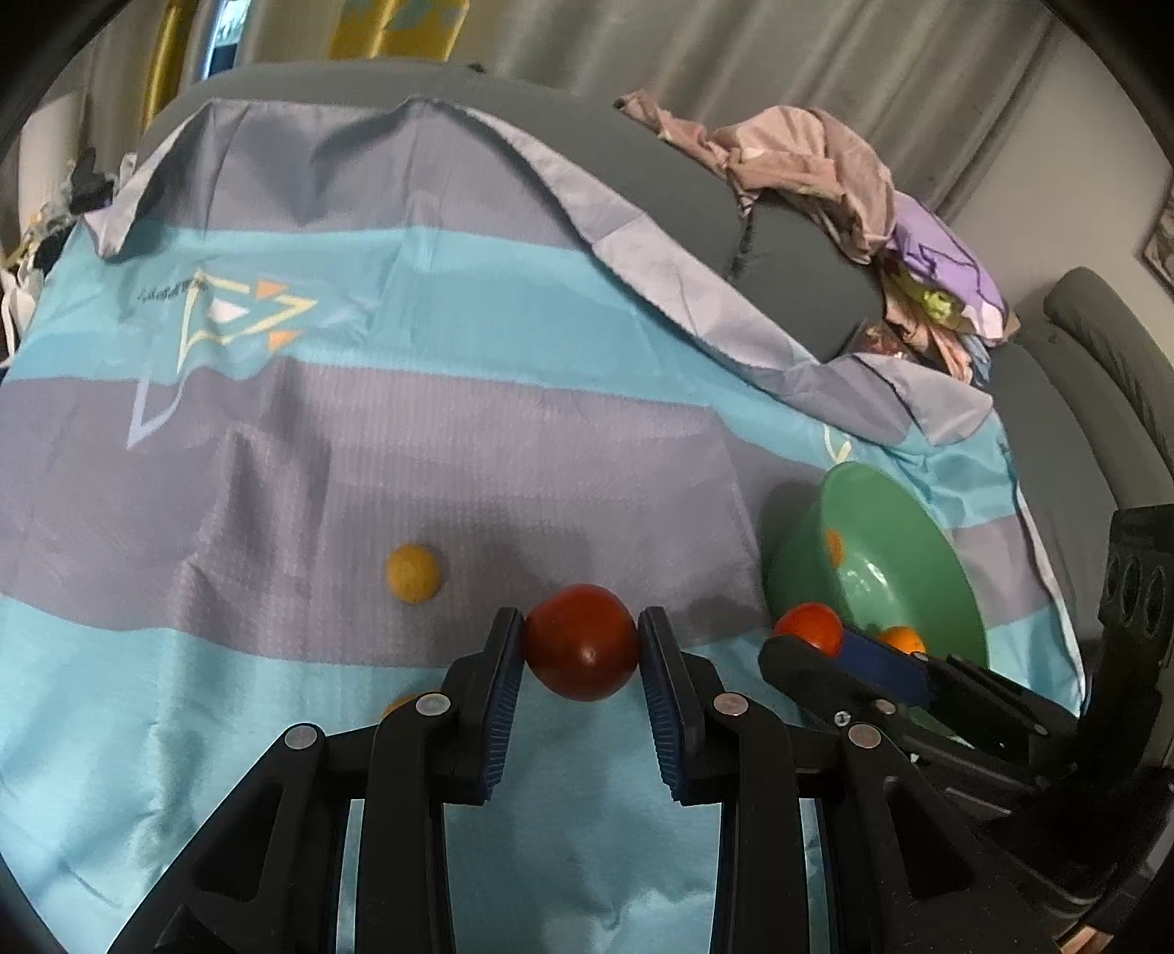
The width of the red tomato is 1.2 inches.
Measured from the camera, the red tomato is 4.2 inches away.
Straight-line distance, the red tomato seen at column 580, row 641 to the bowl seen at column 916, row 535: 13.1 inches.
